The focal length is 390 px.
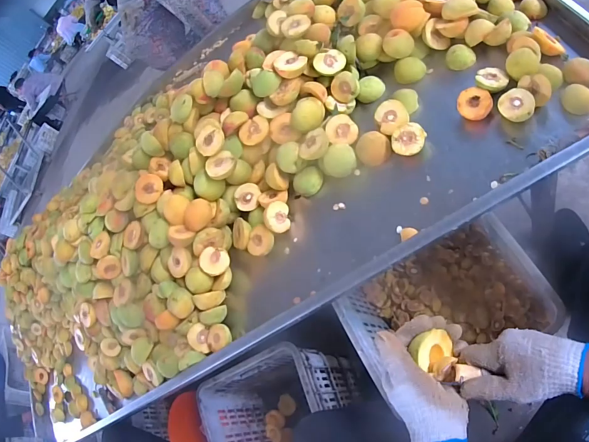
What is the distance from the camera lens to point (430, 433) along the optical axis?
1.085ft

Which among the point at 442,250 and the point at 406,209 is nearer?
the point at 406,209

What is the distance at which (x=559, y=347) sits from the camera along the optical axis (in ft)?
1.040

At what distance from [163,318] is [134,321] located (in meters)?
0.083

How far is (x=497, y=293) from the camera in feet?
2.399

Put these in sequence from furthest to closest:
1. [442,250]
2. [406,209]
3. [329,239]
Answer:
[442,250] > [329,239] > [406,209]

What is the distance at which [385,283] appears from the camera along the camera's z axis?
3.093ft

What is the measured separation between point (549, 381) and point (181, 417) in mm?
1088

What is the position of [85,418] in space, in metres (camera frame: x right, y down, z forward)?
(-0.754, 0.601, 1.030)

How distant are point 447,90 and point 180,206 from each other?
0.583m

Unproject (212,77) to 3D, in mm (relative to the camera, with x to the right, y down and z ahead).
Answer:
(-190, -301, 776)

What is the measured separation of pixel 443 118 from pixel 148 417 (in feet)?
4.176

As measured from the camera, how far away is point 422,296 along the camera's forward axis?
0.878 m

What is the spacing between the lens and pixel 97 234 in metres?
0.866

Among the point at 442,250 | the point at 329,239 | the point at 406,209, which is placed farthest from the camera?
the point at 442,250

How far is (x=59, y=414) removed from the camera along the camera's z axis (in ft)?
3.847

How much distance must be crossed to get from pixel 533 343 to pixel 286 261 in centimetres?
48.9

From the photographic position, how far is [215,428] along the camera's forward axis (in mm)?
886

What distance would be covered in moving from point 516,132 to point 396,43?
28.9 cm

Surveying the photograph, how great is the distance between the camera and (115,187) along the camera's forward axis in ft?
2.666

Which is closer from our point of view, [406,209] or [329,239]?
[406,209]

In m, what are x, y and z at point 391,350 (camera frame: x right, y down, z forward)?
(0.098, 0.136, 0.381)
